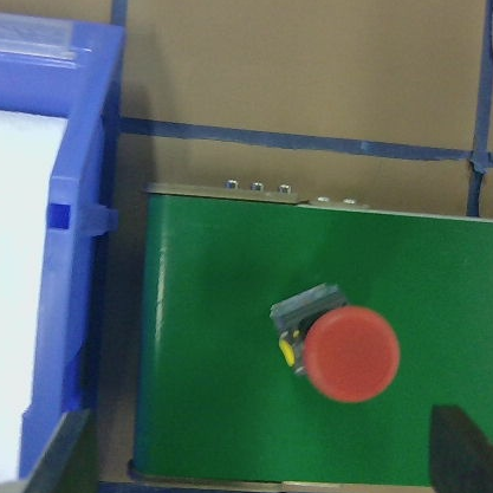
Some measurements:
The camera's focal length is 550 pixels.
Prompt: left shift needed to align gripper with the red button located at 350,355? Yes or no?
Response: No

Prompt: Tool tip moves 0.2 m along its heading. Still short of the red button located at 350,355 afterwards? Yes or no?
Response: No

